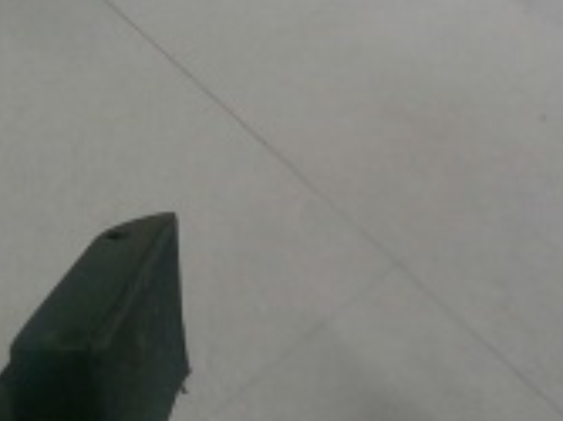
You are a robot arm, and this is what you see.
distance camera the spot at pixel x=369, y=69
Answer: 8.0 inches
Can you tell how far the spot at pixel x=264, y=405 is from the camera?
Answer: 5.9 inches
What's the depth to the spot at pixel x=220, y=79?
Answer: 7.9 inches
